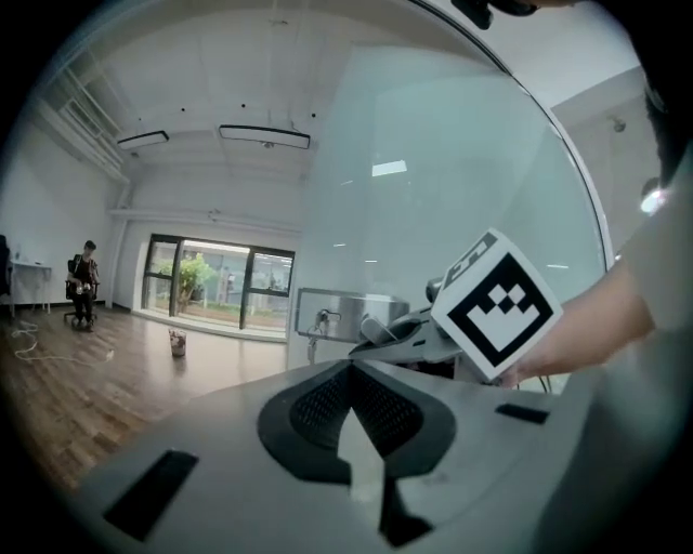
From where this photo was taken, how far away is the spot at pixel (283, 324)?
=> 304 centimetres
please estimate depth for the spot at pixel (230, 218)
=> 224 centimetres
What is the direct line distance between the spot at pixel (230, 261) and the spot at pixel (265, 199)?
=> 140 centimetres
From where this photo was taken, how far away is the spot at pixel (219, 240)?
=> 264 centimetres
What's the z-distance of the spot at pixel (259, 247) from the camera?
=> 291 centimetres
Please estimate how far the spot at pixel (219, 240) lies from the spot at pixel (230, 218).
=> 74 centimetres
